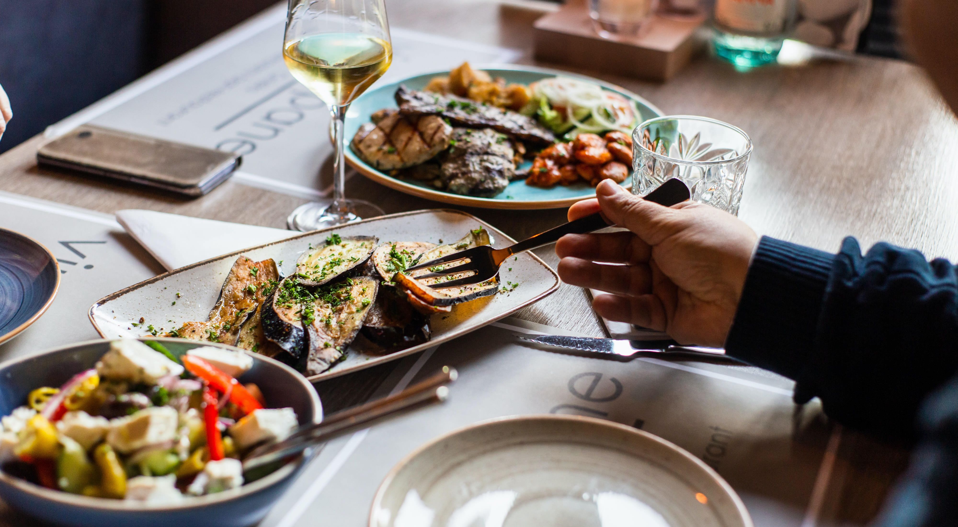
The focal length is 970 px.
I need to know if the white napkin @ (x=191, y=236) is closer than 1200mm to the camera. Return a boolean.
True
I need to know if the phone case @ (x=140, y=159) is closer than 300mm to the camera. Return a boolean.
False
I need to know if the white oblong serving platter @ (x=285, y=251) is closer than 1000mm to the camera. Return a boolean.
True
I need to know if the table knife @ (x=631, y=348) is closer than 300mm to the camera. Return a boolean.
False
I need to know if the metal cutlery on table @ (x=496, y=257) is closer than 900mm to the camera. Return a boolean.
True
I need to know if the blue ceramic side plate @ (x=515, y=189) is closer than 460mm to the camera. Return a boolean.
False
